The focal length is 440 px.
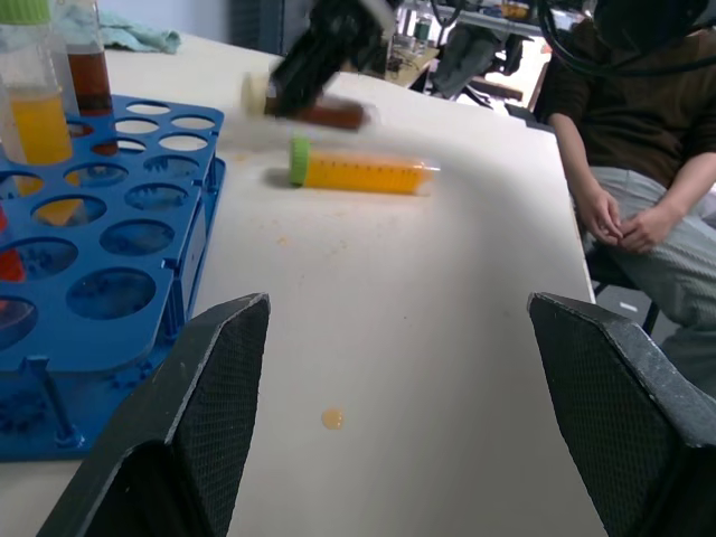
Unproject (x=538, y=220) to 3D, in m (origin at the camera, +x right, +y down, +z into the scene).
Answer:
(0.147, -0.041, 0.362)

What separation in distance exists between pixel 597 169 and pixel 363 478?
3.316ft

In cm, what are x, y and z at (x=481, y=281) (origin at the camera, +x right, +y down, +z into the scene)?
(7.7, 0.7, 28.0)

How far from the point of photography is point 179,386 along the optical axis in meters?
0.063

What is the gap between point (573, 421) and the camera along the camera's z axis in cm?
8.2

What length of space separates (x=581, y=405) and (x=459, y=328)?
161 mm

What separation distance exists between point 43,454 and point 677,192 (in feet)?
3.612

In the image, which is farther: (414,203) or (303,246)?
(414,203)

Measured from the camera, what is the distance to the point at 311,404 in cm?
18.5

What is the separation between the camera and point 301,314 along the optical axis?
229 mm

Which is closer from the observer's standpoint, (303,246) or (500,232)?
(303,246)

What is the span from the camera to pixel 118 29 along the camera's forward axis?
0.577 m

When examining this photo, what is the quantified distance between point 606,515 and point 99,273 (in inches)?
6.77

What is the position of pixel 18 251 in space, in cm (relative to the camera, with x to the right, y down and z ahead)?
(-13.9, -0.8, 17.7)

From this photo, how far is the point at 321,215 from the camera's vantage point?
12.40 inches

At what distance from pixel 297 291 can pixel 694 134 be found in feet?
3.548

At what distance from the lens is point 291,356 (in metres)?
0.205

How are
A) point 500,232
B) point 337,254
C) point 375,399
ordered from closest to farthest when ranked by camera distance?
point 375,399
point 337,254
point 500,232

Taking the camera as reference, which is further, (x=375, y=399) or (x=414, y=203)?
(x=414, y=203)

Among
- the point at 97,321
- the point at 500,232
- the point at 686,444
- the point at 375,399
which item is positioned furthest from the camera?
the point at 500,232

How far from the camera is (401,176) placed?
35.5 cm

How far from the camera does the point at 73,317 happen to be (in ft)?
0.468

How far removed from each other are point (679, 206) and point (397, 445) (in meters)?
0.985
